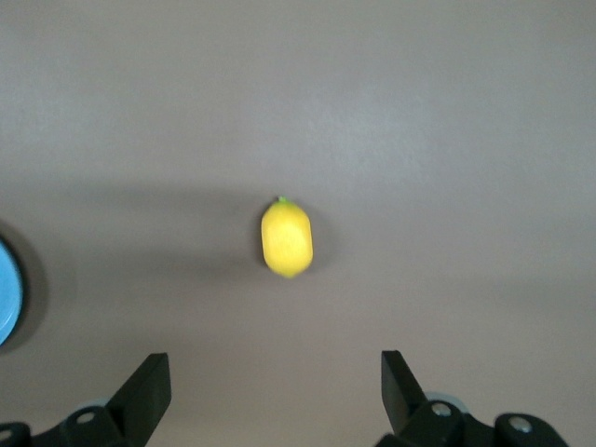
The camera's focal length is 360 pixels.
From the fingertips, the distance to the blue plate at 11,279 comes to 443 millimetres.
In tool coordinates, the vertical delta from the gripper's pointing axis to the lemon at 286,235 is 23 millimetres up.
Along the camera's viewing axis, the lemon at 286,235 is 386 millimetres out.
